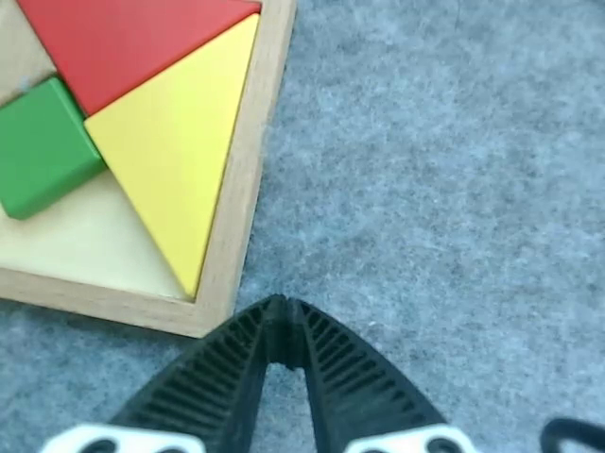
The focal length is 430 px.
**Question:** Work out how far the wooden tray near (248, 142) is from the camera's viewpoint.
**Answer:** 13.5 centimeters

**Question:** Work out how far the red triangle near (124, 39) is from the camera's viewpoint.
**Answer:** 14.1 centimeters

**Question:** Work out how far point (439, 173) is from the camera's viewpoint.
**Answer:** 13.9 centimeters

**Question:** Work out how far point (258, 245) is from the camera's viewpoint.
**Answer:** 13.8 centimeters

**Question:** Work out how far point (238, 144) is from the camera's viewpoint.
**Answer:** 13.5 centimeters

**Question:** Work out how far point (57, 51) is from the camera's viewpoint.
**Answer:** 14.2 centimeters

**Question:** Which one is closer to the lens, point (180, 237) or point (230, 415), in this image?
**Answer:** point (230, 415)

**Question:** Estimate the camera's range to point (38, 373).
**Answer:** 13.7 centimeters

